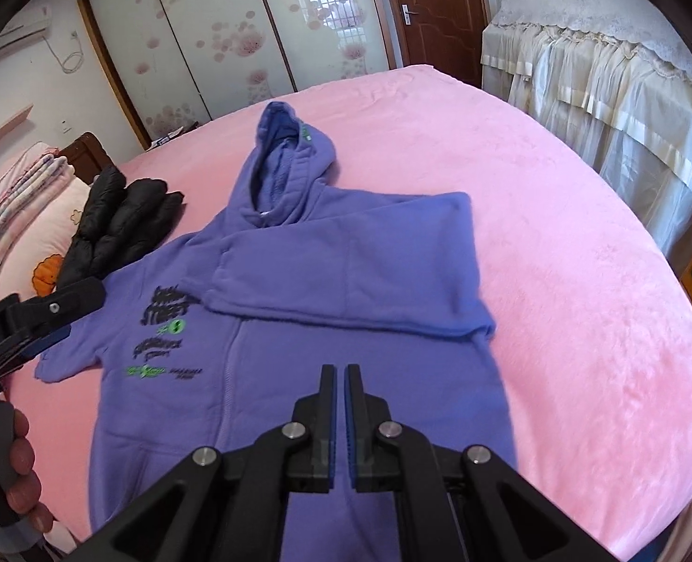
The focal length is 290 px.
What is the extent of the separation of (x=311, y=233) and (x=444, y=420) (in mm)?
270

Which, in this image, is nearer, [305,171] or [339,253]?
[339,253]

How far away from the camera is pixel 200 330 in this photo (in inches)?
12.18

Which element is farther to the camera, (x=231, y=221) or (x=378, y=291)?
(x=231, y=221)

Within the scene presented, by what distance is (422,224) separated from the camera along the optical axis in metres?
0.326

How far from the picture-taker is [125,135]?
1.593m

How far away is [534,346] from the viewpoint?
8.55 inches

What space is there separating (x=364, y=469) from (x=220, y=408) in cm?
22.9

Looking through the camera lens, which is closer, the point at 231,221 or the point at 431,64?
the point at 231,221

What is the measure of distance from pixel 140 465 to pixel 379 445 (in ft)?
1.013

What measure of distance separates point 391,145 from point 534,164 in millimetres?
267

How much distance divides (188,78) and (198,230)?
1.994 m

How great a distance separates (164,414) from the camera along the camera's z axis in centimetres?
24.4

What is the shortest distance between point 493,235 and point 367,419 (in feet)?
0.974

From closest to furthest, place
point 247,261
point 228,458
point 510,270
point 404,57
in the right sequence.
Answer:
point 228,458 < point 510,270 < point 247,261 < point 404,57

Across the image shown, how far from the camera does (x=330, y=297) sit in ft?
0.974

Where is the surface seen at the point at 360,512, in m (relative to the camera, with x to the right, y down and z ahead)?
(0.012, 0.171, 0.163)

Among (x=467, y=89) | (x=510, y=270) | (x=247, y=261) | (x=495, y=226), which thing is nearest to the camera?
(x=510, y=270)

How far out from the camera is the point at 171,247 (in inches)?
16.55

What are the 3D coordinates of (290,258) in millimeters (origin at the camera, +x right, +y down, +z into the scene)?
(-68, -28, 349)

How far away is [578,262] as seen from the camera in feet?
0.835

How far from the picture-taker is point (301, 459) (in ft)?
0.219

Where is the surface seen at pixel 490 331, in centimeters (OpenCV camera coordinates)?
(13.2, 4.4, 23.6)
